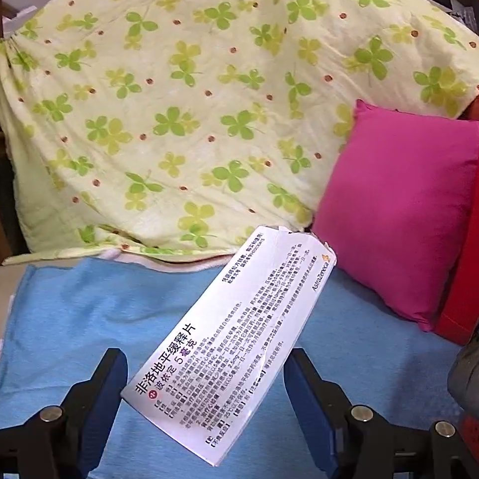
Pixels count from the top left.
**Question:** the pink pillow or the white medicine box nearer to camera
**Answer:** the white medicine box

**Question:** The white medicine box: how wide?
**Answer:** about 4.2 centimeters

